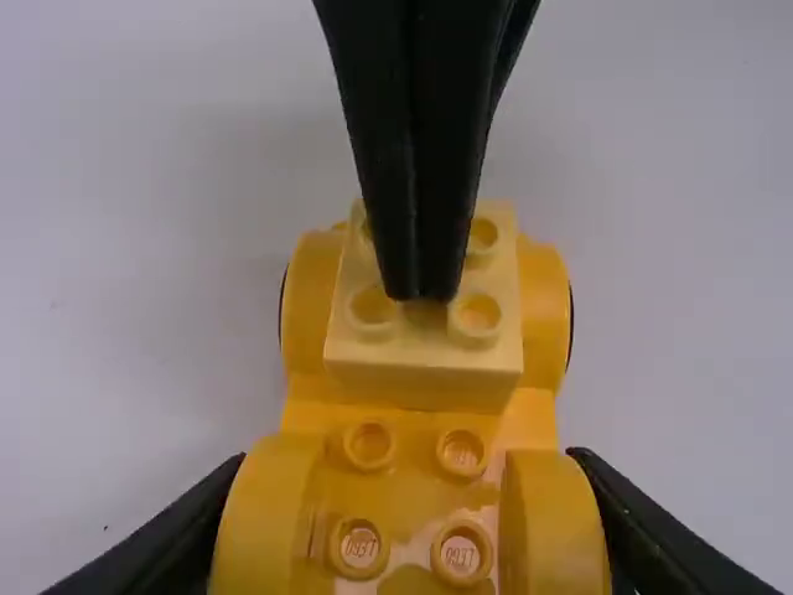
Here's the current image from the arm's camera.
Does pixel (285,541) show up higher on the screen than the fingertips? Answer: No.
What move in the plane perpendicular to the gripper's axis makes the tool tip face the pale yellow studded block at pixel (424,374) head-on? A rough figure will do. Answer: 0 centimeters right, then 3 centimeters up.
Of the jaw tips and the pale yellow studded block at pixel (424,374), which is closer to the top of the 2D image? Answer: The pale yellow studded block at pixel (424,374).
